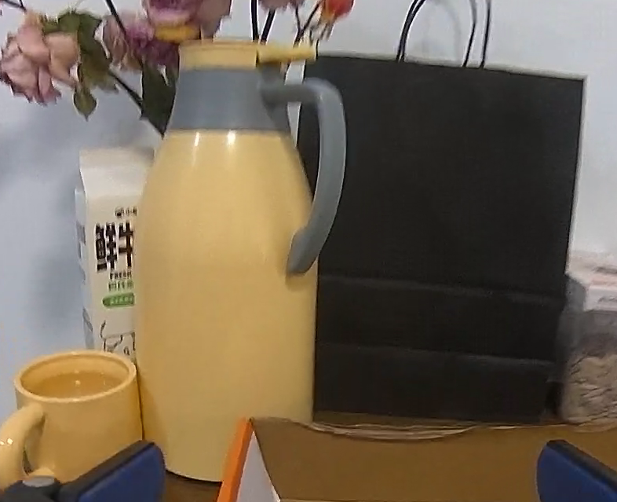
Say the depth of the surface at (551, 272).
Roughly 49.6 cm.

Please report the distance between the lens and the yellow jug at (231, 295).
Its depth is about 38.7 cm.

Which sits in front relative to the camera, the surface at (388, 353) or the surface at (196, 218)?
The surface at (196, 218) is closer to the camera.

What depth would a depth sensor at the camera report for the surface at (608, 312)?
Maybe 46.0 cm.

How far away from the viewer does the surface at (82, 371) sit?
Estimated at 43.9 cm.

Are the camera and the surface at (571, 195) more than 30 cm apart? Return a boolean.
True

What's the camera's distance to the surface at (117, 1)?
I'd estimate 61.7 cm.

